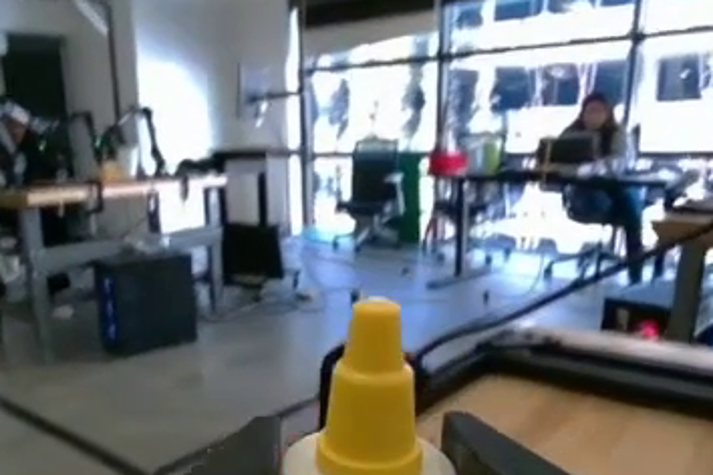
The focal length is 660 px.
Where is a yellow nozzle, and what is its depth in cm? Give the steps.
Location: (369, 449)
Edge pixels: (331, 393), (413, 393)
Span in the image = 413 - 331 = 82 px
Actual span: about 1.1 cm
Distance = focal length * actual span / span in the image = 660 * 1.1 / 82 = 8.9 cm
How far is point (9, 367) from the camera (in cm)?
311.5
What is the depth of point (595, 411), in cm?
50.8
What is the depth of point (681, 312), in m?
1.56
